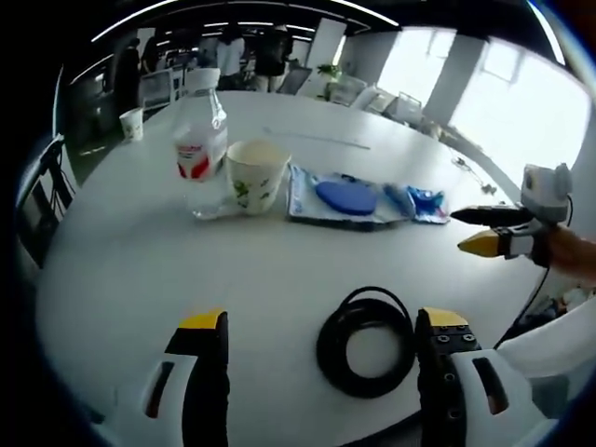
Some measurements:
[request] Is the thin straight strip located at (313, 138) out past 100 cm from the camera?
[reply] Nope
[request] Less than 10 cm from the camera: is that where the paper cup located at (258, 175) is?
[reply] Nope
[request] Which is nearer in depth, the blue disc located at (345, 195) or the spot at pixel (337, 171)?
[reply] The blue disc located at (345, 195)
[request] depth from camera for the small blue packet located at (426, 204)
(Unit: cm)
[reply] 36.8 cm
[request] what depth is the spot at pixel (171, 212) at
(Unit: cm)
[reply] 21.5 cm
